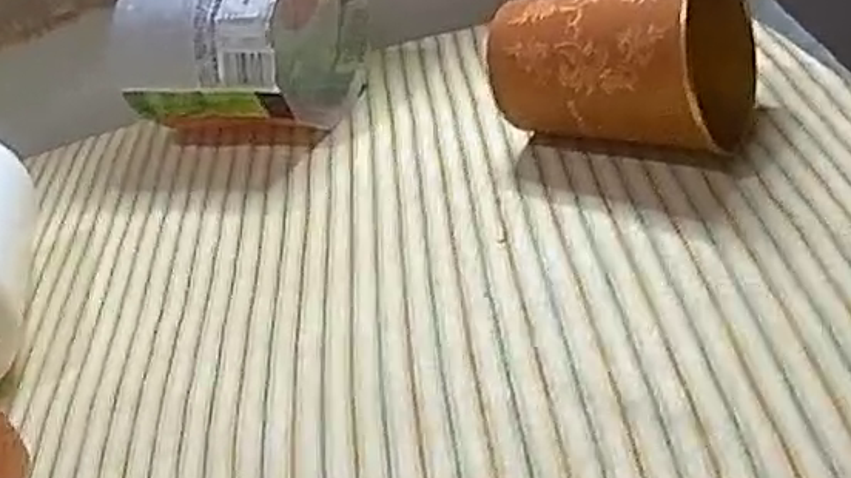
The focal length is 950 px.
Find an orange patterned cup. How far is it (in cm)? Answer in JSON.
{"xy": [639, 57], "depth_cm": 30.5}
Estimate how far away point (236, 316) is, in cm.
32.7
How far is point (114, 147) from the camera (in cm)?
46.5
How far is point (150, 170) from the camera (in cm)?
43.4
